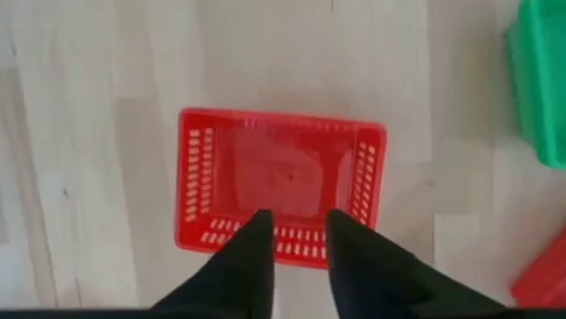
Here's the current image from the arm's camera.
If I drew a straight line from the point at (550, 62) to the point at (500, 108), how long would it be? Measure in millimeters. About 45 mm.
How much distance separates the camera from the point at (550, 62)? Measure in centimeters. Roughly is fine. 28 cm, roughly.
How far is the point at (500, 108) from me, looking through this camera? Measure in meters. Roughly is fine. Depth: 0.30 m.
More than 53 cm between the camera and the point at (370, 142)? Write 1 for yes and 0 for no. 0
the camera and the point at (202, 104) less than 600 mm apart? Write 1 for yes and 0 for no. 1
